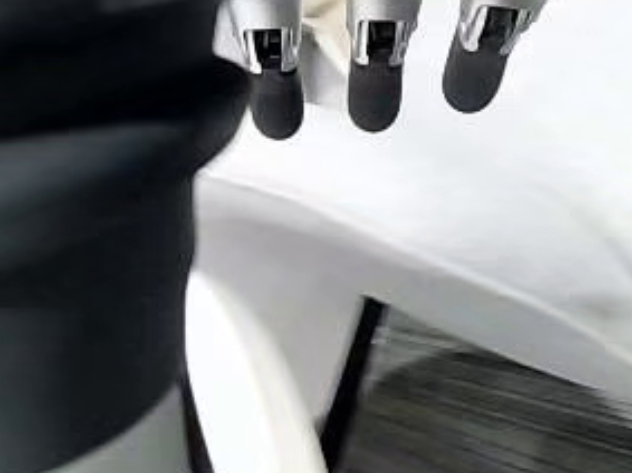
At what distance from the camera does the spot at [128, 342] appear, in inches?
approx. 2.7 in

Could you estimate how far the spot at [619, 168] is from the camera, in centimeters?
approx. 34.9 cm

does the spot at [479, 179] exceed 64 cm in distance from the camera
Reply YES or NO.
NO

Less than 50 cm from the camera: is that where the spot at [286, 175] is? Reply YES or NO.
YES

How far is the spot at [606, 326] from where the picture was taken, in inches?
approx. 15.0 in

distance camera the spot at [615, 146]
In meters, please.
approx. 0.349 m

